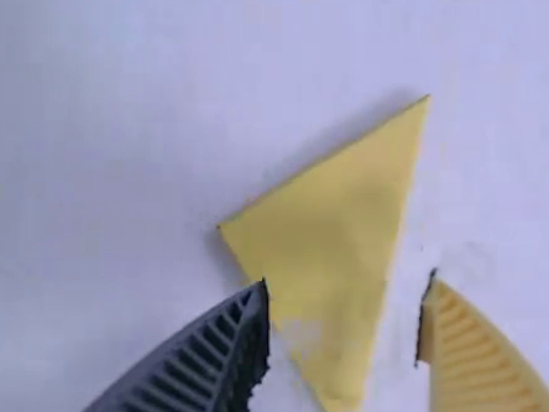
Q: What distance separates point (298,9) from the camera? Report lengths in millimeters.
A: 159 millimeters
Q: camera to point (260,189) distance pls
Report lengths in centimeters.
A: 15.9 centimeters
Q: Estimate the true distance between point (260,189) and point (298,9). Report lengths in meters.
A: 0.053 meters
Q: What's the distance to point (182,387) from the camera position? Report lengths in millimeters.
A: 94 millimeters
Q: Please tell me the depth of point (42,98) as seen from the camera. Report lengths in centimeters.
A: 16.3 centimeters
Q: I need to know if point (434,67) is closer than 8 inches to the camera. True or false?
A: true
